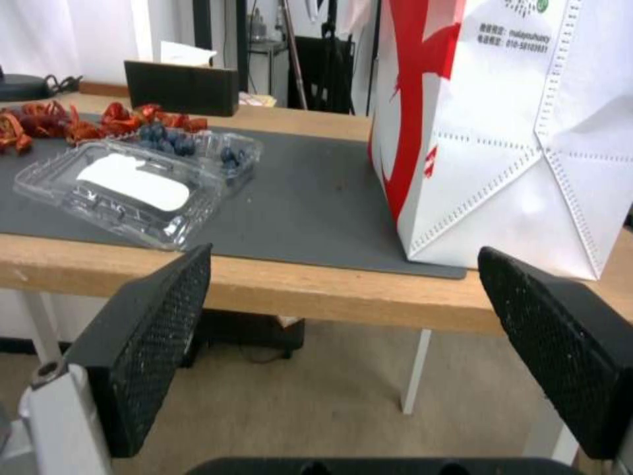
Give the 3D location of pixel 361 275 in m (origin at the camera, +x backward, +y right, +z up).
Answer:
(-0.283, 0.038, -0.024)

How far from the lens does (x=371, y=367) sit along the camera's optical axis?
131.4 centimetres

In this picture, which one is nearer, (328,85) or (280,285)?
(280,285)

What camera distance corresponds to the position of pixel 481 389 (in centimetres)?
129.3

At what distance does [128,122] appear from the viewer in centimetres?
53.4

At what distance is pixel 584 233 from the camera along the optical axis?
0.912 feet

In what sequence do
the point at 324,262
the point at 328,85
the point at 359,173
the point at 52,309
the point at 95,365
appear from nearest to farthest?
the point at 95,365 < the point at 324,262 < the point at 359,173 < the point at 52,309 < the point at 328,85

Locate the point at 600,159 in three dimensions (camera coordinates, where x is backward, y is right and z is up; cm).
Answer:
(-25.7, 22.9, 4.9)

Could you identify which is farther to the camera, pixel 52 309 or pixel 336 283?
pixel 52 309

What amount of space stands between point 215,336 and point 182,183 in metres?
1.012

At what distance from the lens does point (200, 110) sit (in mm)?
723

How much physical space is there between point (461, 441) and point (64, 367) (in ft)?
4.271

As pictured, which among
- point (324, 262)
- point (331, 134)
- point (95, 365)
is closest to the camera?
point (95, 365)

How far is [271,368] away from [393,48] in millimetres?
1103

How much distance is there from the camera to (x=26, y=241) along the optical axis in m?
0.293

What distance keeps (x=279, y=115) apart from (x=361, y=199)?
0.449 metres

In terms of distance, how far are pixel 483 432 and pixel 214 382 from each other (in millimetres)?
1000

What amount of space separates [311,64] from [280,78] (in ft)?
1.696

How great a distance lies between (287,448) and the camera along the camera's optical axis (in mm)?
1049

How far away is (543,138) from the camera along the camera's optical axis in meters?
0.255

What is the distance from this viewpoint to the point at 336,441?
42.81 inches

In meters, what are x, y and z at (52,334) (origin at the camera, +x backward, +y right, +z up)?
(-1.114, -0.932, -0.248)

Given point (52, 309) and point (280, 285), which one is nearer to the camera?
point (280, 285)
